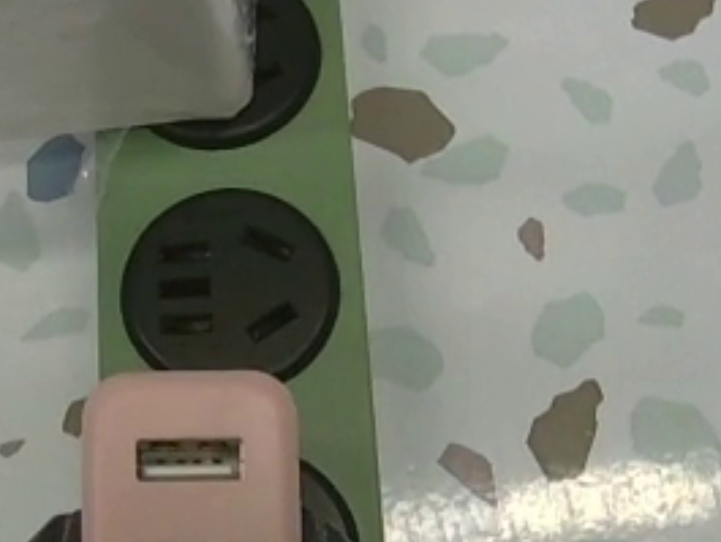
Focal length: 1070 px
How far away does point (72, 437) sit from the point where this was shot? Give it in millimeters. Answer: Roughly 199 mm.
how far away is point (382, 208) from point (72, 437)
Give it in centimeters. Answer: Roughly 7.6 cm.
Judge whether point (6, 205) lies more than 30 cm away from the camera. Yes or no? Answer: No.
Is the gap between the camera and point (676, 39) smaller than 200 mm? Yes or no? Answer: No.
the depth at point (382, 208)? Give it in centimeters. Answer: Roughly 21.9 cm.
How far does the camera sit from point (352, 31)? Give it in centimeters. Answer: Roughly 23.3 cm.
